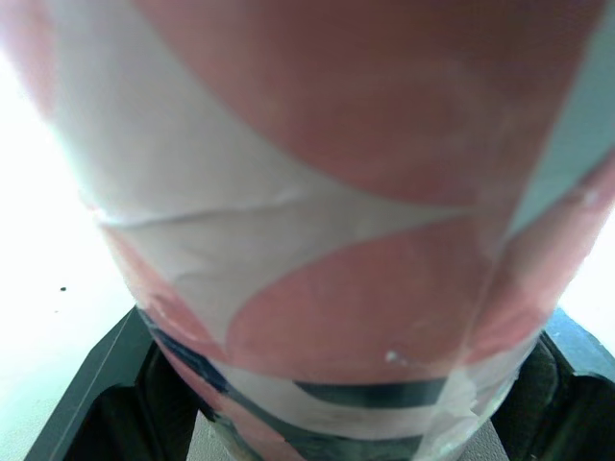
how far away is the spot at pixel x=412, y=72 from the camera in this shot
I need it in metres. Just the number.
0.043

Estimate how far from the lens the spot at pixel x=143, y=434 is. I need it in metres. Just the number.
0.065

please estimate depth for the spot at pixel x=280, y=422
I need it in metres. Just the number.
0.060

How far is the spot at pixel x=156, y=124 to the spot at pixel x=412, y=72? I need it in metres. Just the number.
0.032

